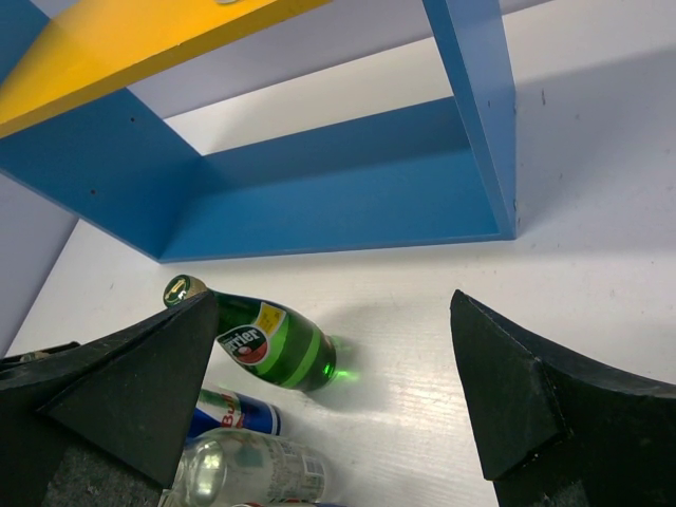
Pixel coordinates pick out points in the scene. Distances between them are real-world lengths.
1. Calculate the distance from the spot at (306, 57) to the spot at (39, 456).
695 mm
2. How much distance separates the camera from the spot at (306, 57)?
668 mm
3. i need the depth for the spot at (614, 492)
62 mm
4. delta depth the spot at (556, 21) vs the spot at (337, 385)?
90 mm
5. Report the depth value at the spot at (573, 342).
327 mm
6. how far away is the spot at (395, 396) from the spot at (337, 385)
61 mm
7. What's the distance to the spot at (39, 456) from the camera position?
66 mm
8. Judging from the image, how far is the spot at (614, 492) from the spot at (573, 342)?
301 mm
